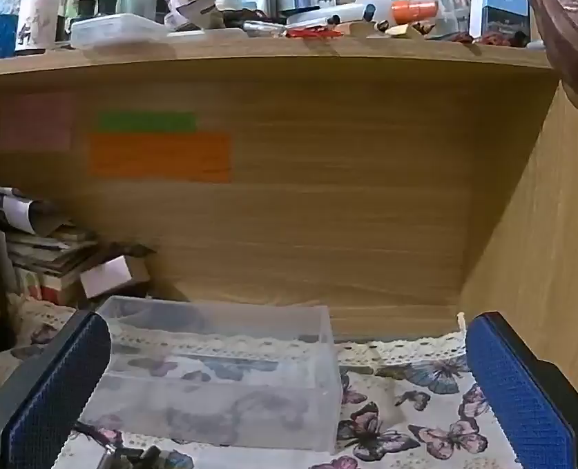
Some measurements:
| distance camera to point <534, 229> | 347 millimeters |
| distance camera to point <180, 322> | 495 millimeters |
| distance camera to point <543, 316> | 317 millimeters |
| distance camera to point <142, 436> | 347 millimeters |
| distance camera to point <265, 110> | 516 millimeters |
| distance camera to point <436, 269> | 553 millimeters |
